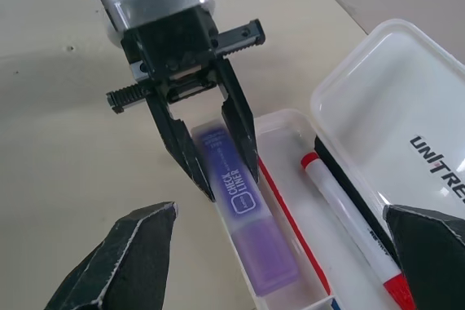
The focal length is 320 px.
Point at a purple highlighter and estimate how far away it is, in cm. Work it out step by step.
Position in the image: (243, 219)
Edges: (208, 126), (280, 288)
Apparent span = sqrt((280 - 208)**2 + (288 - 126)**2) = 177 px
Physical span ~ 10.6 cm
Distance from the camera = focal length * physical span / apparent span = 320 * 10.6 / 177 = 19.2 cm
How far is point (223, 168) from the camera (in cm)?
19.0
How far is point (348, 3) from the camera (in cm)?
36.7
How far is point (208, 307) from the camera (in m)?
0.18
